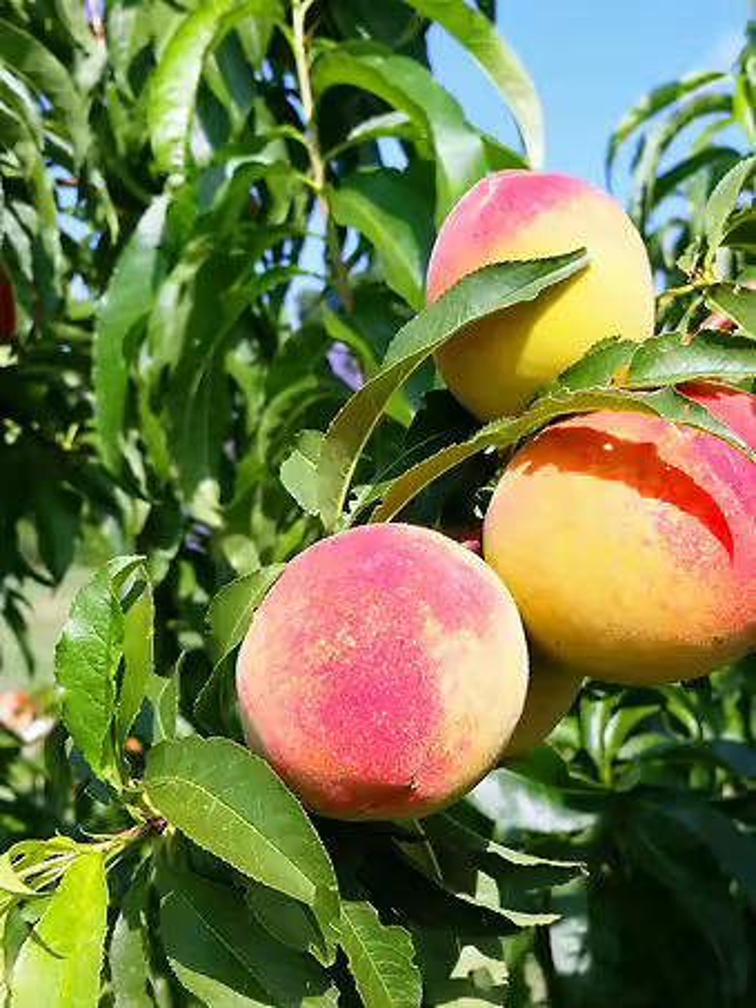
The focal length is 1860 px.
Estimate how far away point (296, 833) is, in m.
0.417
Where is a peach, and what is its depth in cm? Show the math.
Location: (383, 673)
Endpoints: (310, 808), (452, 541)
Span in the image = sqrt((452 - 310)**2 + (808 - 541)**2) = 302 px
Actual span ~ 7.1 cm
Depth = focal length * actual span / span in the image = 1860 * 7.1 / 302 = 43.7 cm
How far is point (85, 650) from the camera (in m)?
0.473
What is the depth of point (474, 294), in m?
0.466
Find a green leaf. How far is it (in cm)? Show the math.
Location: (421, 348)
Endpoints: (319, 501), (572, 252)
Span in the image = sqrt((572 - 319)**2 + (501 - 252)**2) = 355 px
Actual span ~ 9.0 cm
Depth = focal length * actual span / span in the image = 1860 * 9.0 / 355 = 47.2 cm
